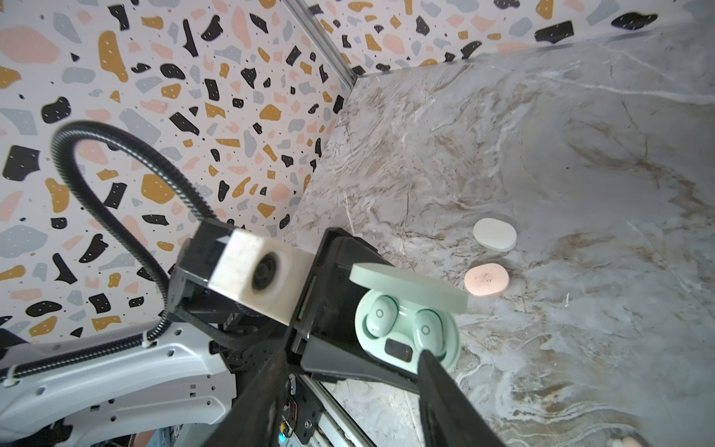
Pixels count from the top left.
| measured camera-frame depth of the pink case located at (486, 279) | 36.3 cm. |
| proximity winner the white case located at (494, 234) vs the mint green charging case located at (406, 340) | The mint green charging case. |
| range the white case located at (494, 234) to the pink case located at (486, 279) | 6.7 cm. |
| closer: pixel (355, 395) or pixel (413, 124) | Pixel (355, 395). |
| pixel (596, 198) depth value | 34.3 cm. |
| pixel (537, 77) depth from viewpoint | 45.1 cm. |
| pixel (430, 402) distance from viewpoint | 7.9 cm. |
